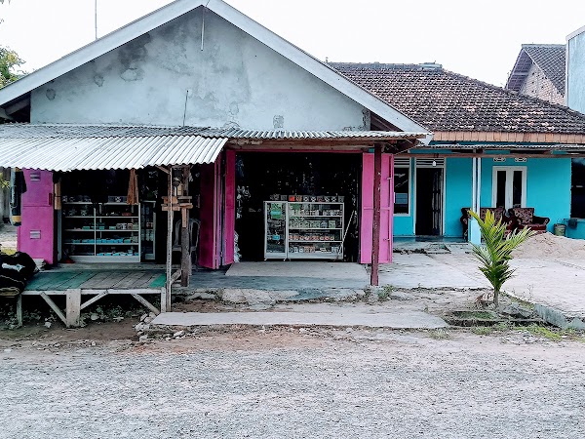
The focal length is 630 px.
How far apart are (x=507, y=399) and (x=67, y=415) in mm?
3571

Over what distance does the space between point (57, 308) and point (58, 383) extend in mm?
3181

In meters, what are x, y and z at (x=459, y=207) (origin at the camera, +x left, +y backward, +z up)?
(-4.67, -17.53, 0.34)

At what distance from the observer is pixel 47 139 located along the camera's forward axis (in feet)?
29.7

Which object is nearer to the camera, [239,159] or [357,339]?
[357,339]

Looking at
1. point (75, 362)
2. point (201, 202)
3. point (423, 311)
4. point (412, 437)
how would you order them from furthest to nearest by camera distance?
point (201, 202)
point (423, 311)
point (75, 362)
point (412, 437)

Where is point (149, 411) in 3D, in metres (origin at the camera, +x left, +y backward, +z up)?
(1.12, -4.97, -1.50)

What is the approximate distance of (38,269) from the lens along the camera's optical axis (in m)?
10.5

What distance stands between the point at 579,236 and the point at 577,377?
42.5ft

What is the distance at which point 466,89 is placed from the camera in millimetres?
19169

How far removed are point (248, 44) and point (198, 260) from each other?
415 cm

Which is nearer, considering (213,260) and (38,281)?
(38,281)

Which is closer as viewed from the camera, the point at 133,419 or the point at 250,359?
the point at 133,419

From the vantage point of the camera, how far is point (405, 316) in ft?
28.0

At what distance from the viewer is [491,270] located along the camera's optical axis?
8.70m

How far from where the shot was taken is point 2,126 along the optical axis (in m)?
10.7

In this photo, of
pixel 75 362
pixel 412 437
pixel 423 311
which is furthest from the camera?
pixel 423 311

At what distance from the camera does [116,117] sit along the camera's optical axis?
1122 centimetres

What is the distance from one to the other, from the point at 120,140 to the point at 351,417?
5.68m

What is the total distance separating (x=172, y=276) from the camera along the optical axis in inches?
389

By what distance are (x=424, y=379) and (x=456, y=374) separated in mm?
401

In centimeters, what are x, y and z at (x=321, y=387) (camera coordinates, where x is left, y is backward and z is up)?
(-26, -561, -150)

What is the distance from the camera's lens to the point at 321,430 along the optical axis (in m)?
4.58
